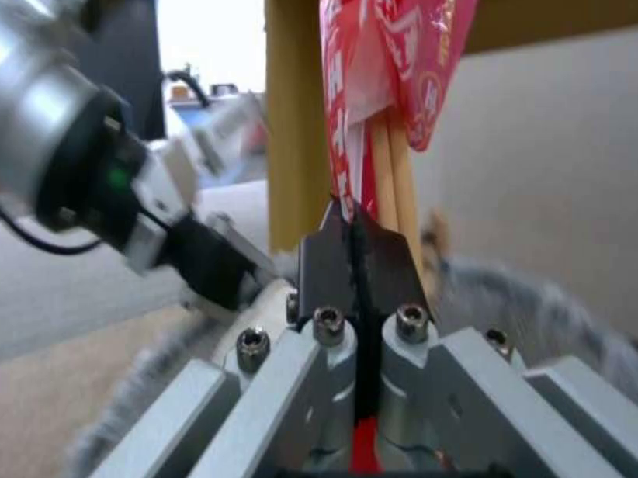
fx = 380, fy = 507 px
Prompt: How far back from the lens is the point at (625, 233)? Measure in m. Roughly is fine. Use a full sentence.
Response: From the lens, the point at (625, 233) is about 0.82 metres away.

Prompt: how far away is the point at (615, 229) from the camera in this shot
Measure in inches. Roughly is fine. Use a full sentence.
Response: The range from the camera to the point at (615, 229) is 33 inches.

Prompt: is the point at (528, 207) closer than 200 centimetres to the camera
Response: Yes

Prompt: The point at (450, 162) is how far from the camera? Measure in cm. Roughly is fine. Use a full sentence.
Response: The estimated depth of the point at (450, 162) from the camera is 110 centimetres.

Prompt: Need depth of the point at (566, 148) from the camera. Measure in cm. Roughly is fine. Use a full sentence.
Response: In camera coordinates, the point at (566, 148) has a depth of 88 centimetres.

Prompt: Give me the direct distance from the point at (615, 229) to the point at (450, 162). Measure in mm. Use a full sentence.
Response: Going straight from the point at (615, 229) to the point at (450, 162) covers 410 millimetres.

